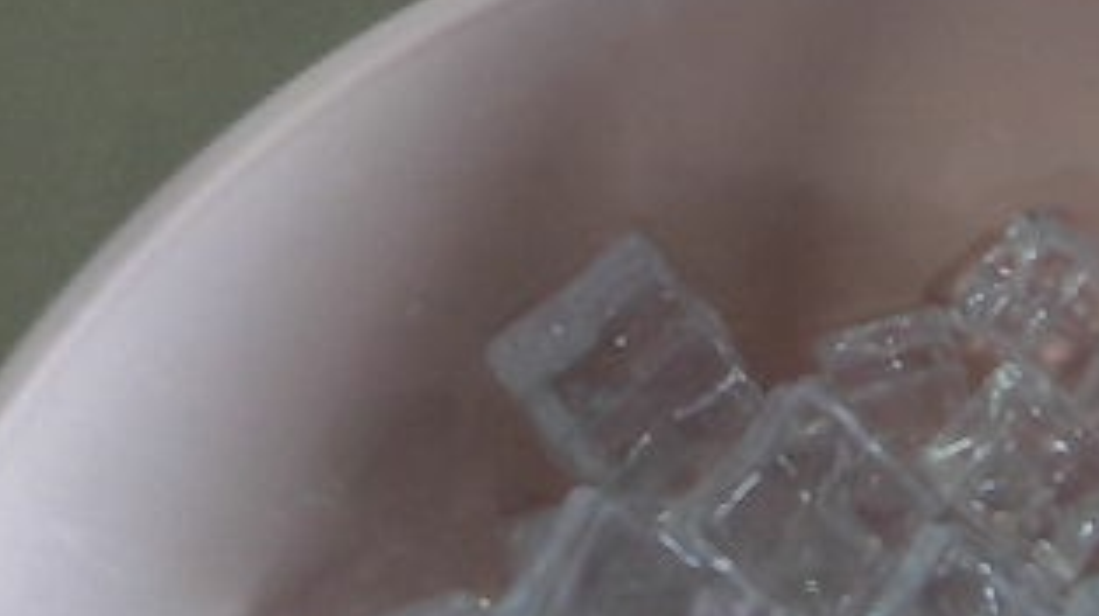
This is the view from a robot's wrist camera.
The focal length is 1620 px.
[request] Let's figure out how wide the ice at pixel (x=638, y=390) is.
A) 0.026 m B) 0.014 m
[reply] A
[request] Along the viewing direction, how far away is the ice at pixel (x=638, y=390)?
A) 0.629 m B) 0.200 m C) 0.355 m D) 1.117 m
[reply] B
